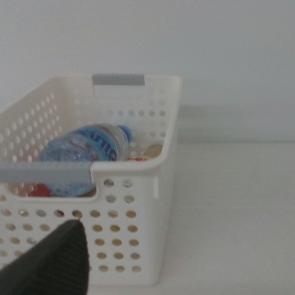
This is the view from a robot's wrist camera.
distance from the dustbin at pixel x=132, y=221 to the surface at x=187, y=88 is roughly 0.355m
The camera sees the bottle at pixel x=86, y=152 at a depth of 0.406m.
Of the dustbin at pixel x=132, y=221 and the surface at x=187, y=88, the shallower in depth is the dustbin at pixel x=132, y=221.
